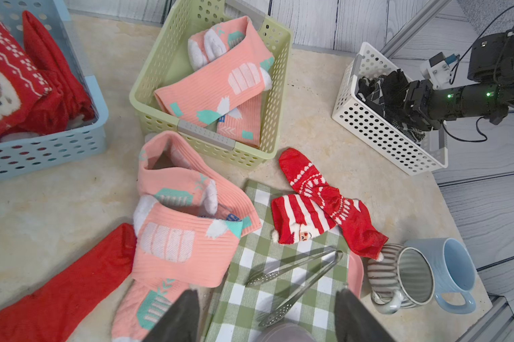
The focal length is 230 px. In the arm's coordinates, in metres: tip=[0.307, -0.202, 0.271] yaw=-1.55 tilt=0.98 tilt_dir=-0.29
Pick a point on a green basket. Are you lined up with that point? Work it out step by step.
Green basket: at (153, 93)
Where the gripper would land if it went straight down: (183, 285)
Offset right in the image ≈ -0.084 m
Offset up in the image ≈ 0.253 m
Image right, in the arm's axes = (cos(yaw), sin(yaw)) = (cos(-1.55), sin(-1.55)) = (0.021, -1.000)
Image up, in the arm's axes = (-sin(yaw), cos(yaw)) = (1.000, 0.021)
Move = offset right × image right + offset up × image up = -0.084 × (0.021, -1.000) + 0.253 × (1.000, 0.021) = (0.251, 0.089) m
Target = tip + move = (0.307, -0.202) + (0.251, 0.089) = (0.558, -0.113) m
Distance to move = √(0.251² + 0.089²) = 0.266 m
Lined up (within 0.02 m)? 0.266 ≥ 0.02, so no
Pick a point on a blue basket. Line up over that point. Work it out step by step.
Blue basket: at (17, 160)
Where the gripper would land if it went straight down: (183, 285)
Offset right in the image ≈ -0.197 m
Offset up in the image ≈ 0.118 m
Image right, in the arm's axes = (cos(yaw), sin(yaw)) = (cos(-1.55), sin(-1.55)) = (0.021, -1.000)
Image up, in the arm's axes = (-sin(yaw), cos(yaw)) = (1.000, 0.021)
Move = offset right × image right + offset up × image up = -0.197 × (0.021, -1.000) + 0.118 × (1.000, 0.021) = (0.114, 0.199) m
Target = tip + move = (0.307, -0.202) + (0.114, 0.199) = (0.421, -0.003) m
Distance to move = √(0.114² + 0.199²) = 0.229 m
Lined up to begin with (within 0.02 m)? 0.229 ≥ 0.02, so no
